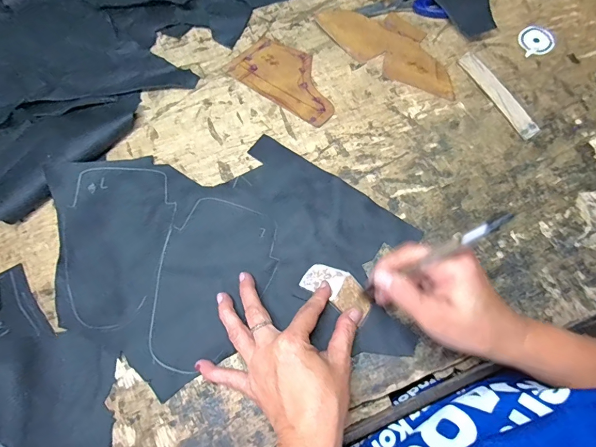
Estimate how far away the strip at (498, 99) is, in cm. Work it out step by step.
Edges: (464, 54), (533, 135)
Actual span ≈ 11.9 cm
Apparent span = √((533 − 464)² + (135 − 54)²) = 106 px
Focal length ≈ 370 px
Distance from the camera = focal length × actual span ÷ apparent span = 370 × 11.9 ÷ 106 = 41.5 cm
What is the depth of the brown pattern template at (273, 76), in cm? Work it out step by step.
Edges: (235, 57), (332, 115)
Actual span ≈ 13.2 cm
Apparent span = √((332 − 235)² + (115 − 57)²) = 113 px
Distance from the camera = focal length × actual span ÷ apparent span = 370 × 13.2 ÷ 113 = 43.2 cm
